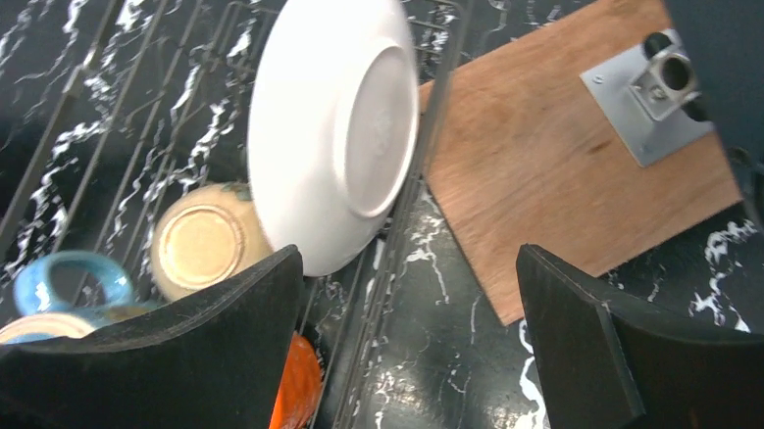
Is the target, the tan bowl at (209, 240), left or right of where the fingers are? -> left
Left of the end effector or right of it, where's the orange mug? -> left
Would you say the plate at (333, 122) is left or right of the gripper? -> left
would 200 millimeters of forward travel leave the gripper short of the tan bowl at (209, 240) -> no
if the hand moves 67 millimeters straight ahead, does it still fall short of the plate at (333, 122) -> yes
